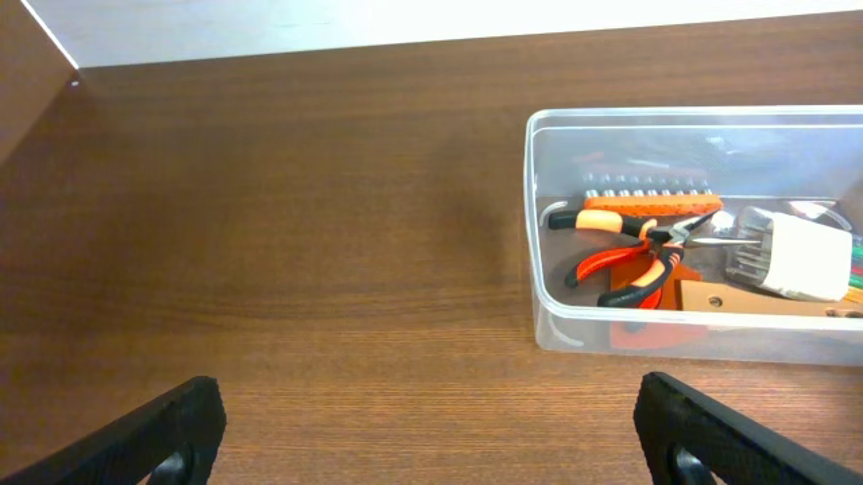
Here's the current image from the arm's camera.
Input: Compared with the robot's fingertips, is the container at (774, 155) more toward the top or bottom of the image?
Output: The container at (774, 155) is closer to the top edge than the robot's fingertips.
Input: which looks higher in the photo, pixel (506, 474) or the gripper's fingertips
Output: The gripper's fingertips are higher in the photo.
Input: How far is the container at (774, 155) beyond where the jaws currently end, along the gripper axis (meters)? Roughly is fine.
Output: The forward offset of the container from the gripper's fingertips along the gripper's pointing direction is 0.30 m.
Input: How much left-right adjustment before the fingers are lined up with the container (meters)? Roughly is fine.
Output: The left-right offset of the container with respect to the end effector is 0.30 m right.
